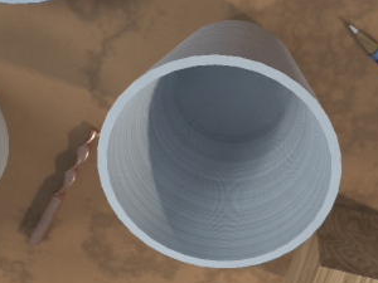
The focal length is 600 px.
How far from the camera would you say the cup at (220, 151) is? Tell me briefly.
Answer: It's roughly 0.255m from the lens.
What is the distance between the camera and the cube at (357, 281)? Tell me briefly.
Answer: I'd estimate 0.240m.
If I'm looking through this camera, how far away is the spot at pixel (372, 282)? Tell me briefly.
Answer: It's 0.239m away.
